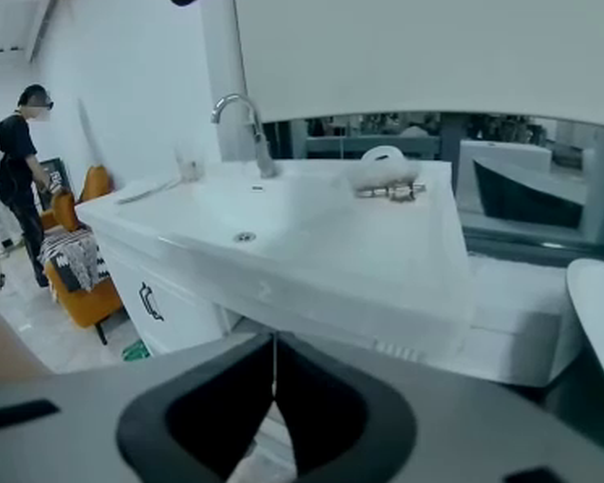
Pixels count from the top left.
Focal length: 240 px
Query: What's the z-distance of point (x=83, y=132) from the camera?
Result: Maybe 1.416 meters.
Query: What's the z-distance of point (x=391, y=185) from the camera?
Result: Maybe 0.491 meters.
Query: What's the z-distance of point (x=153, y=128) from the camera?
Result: Maybe 0.975 meters.
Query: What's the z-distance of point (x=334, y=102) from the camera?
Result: Maybe 0.745 meters.
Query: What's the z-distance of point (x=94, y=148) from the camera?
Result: Maybe 1.408 meters.
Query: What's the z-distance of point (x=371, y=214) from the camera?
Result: Maybe 0.447 meters.
